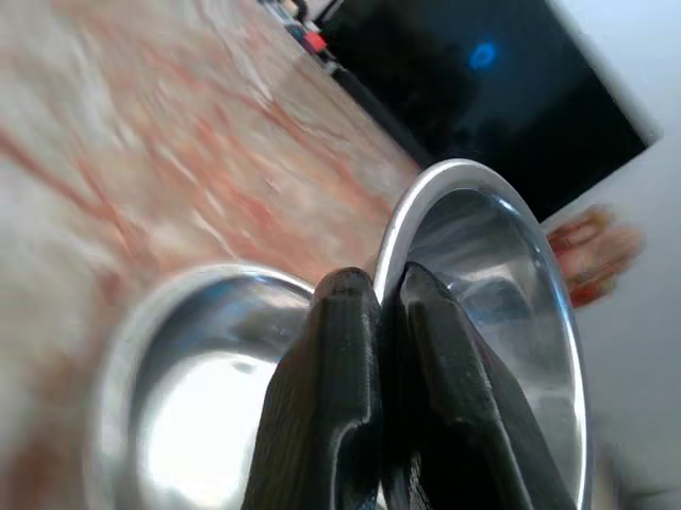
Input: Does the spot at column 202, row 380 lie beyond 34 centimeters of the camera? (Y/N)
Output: N
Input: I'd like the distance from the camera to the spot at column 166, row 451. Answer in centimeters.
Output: Somewhere near 16.7 centimeters.
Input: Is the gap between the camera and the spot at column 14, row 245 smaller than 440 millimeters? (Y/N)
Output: Y
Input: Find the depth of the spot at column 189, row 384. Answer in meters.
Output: 0.189 meters or so.
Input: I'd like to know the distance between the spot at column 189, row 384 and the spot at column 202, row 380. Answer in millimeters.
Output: About 6 millimeters, straight-line.
